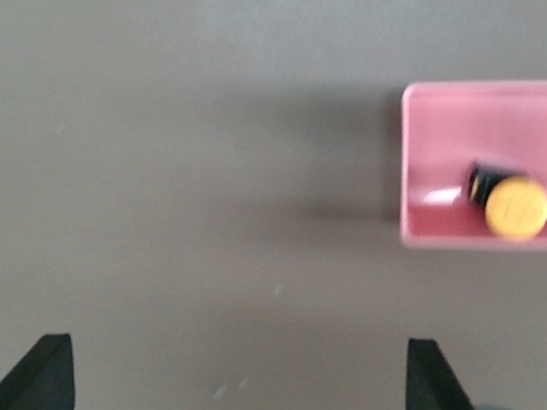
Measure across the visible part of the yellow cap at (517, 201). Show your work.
True span ≈ 4.1 cm
Edges: (517, 177), (517, 240)
Span in pixels = 240 - 177 = 63 px
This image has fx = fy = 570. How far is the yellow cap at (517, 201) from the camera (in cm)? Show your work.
Distance from the camera = focal length · true span / span in pixels = 570 · 4.1 / 63 = 37.1 cm
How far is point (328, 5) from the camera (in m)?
0.438
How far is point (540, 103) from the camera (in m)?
0.432
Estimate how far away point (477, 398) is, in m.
0.478
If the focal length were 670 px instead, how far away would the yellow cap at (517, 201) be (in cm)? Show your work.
Distance from the camera = focal length · true span / span in pixels = 670 · 4.1 / 63 = 43.6 cm
